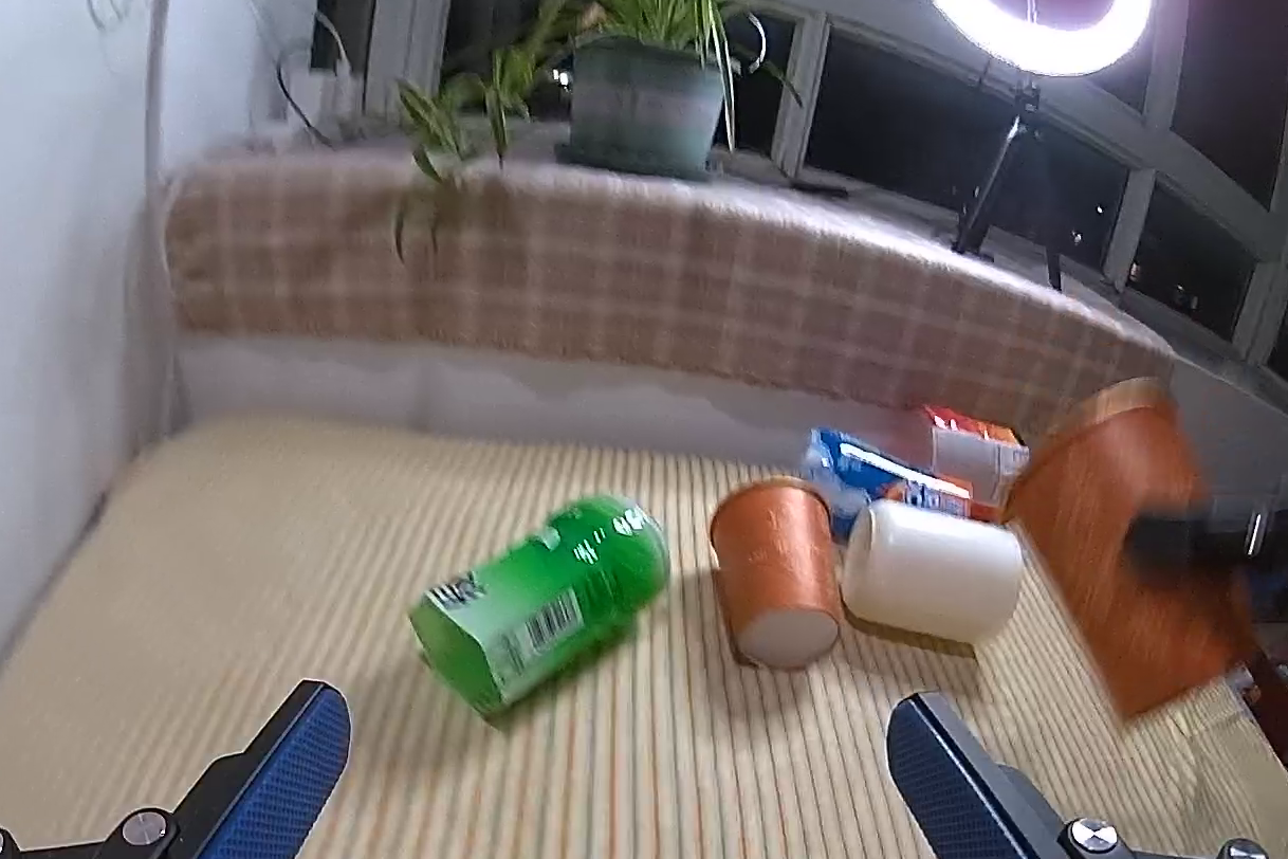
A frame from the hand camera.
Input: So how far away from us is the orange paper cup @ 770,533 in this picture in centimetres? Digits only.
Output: 33
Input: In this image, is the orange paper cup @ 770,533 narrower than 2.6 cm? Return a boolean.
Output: false
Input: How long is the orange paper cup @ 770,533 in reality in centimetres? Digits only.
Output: 10
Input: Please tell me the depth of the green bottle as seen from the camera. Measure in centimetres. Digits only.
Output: 27
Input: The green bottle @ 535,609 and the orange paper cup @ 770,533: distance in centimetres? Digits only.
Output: 13
